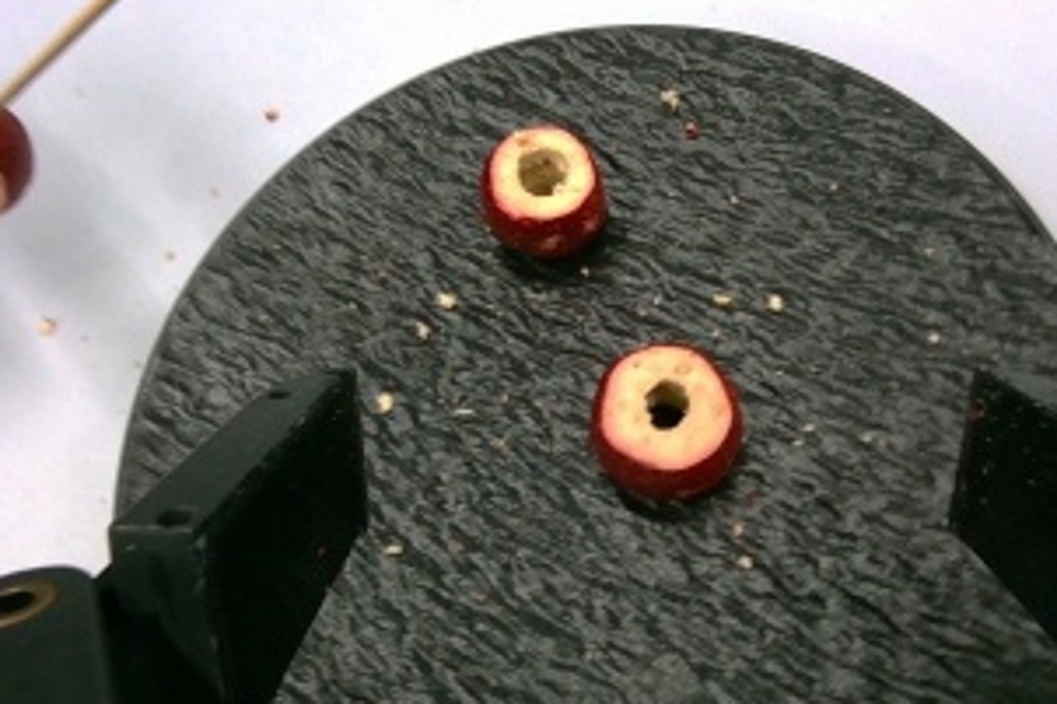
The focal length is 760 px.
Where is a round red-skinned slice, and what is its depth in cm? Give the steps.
Pixel: (666, 408)
Edges: (666, 344), (666, 502)
Apparent span = 502 - 344 = 158 px
Actual span: about 3.1 cm
Distance from the camera = focal length * actual span / apparent span = 760 * 3.1 / 158 = 14.9 cm
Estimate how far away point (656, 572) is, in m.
0.154
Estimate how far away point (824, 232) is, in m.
0.175
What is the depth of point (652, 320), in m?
0.178
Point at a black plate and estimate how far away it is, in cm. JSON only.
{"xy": [568, 635], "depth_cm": 15.1}
